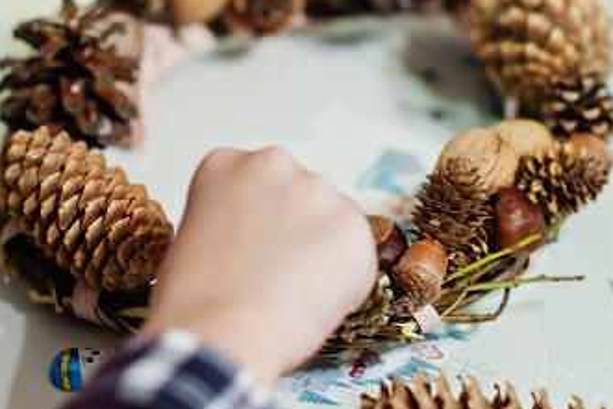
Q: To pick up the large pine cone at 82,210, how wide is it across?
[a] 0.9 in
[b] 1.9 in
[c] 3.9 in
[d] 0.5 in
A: b
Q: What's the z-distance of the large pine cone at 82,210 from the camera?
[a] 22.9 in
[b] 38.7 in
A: b
